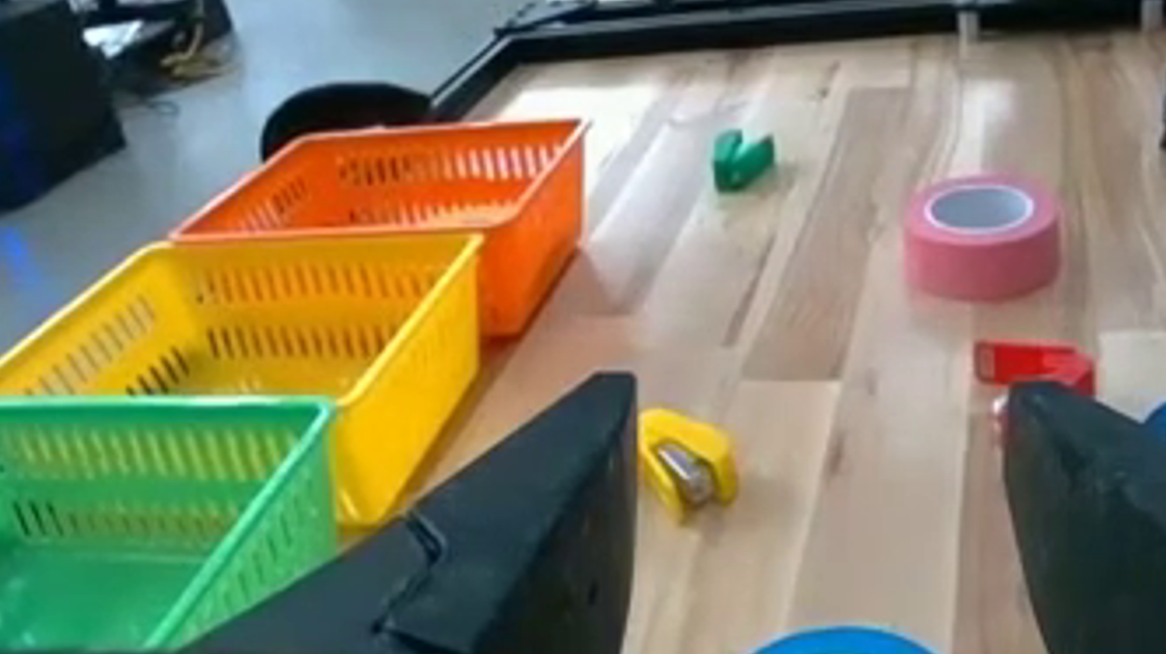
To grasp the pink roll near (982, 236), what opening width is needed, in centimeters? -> 5.9 centimeters.
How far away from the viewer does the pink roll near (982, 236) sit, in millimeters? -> 432 millimeters.
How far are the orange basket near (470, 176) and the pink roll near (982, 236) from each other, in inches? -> 9.6 inches.
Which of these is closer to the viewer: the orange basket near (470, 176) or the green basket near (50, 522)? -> The green basket.
